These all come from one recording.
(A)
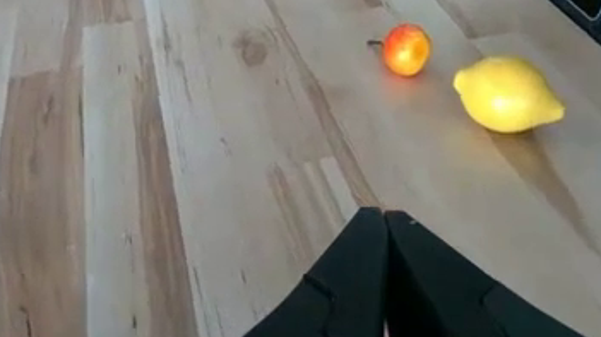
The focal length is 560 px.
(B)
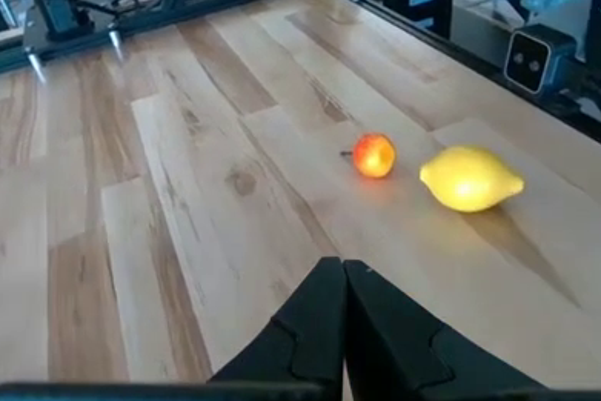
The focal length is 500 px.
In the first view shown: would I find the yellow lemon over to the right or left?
right
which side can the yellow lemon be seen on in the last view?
right
